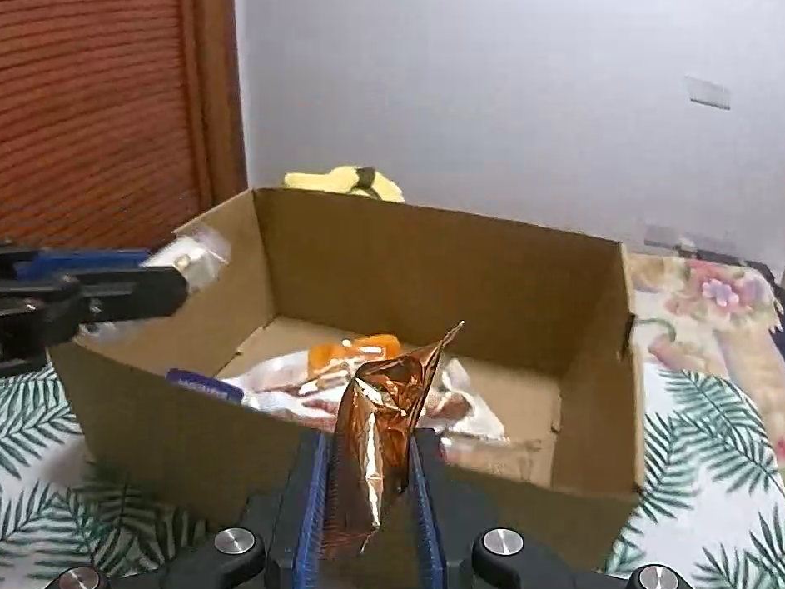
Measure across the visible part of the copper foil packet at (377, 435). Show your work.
Real span ≈ 1.7 cm
Edge pixels: (337, 421), (408, 446)
Apparent span = √((408 − 337)² + (446 − 421)²) = 75 px
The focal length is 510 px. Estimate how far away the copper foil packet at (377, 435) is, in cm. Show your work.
Distance from the camera = focal length × real span ÷ apparent span = 510 × 1.7 ÷ 75 = 11.6 cm
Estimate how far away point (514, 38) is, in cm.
166.3
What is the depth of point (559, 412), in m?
0.354
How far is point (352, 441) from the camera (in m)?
0.111
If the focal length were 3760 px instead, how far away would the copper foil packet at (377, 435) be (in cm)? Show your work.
Distance from the camera = focal length × real span ÷ apparent span = 3760 × 1.7 ÷ 75 = 85.2 cm
